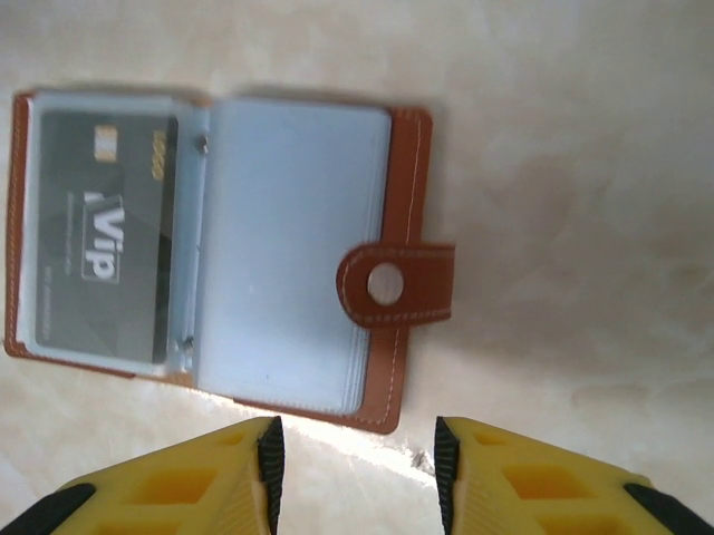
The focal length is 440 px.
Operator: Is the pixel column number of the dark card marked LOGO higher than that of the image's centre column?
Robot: No.
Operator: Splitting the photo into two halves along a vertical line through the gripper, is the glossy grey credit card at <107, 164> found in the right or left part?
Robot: Left.
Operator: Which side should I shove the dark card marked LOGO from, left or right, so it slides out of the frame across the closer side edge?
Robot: Right.
